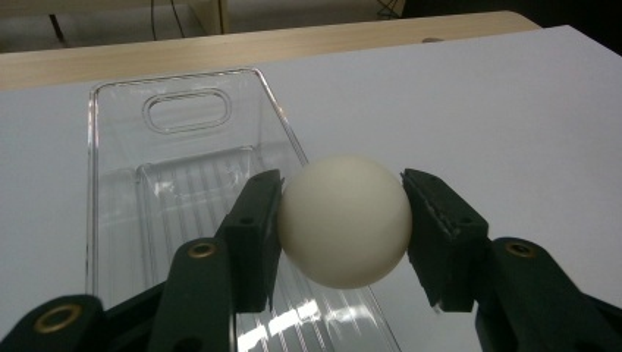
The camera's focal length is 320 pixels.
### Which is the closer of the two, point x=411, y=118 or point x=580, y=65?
Point x=411, y=118.

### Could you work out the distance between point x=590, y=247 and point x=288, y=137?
~25.2 cm.

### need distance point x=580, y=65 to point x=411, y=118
~30.2 cm.

